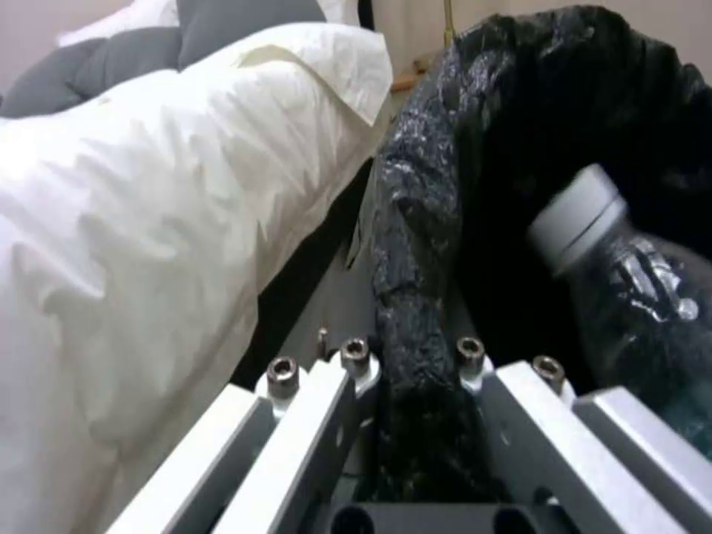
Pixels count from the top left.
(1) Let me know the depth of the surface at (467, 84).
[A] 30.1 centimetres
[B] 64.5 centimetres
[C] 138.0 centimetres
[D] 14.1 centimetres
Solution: D
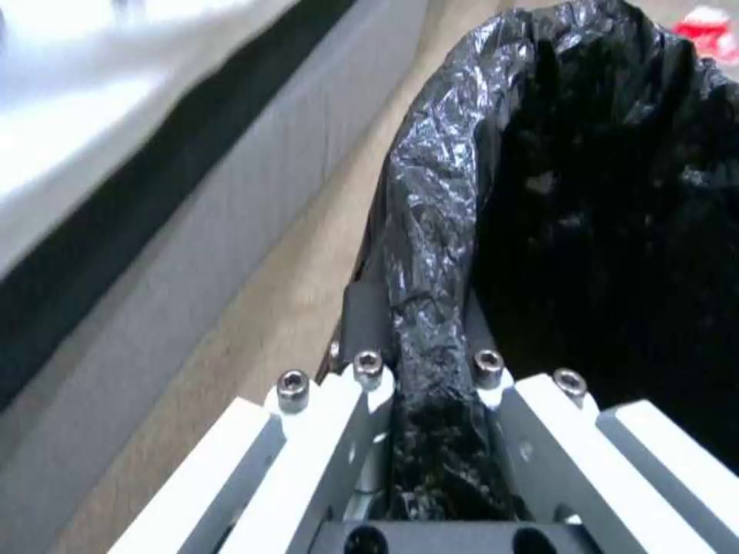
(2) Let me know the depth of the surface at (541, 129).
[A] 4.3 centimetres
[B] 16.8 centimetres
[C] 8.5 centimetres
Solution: B
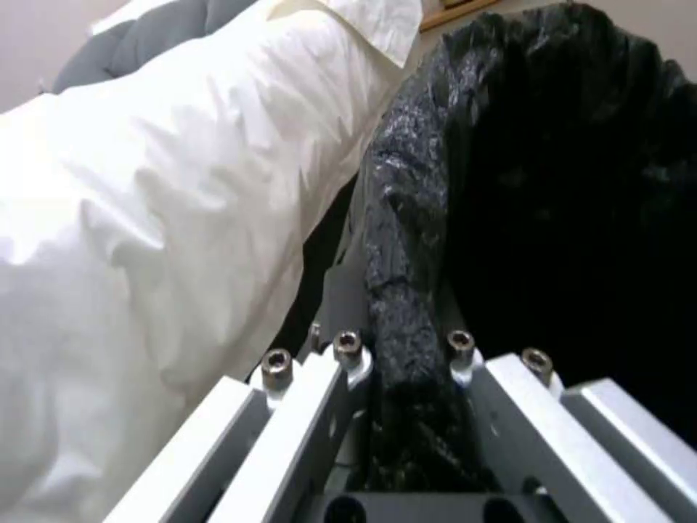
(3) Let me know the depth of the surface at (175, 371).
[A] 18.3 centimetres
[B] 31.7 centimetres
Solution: B
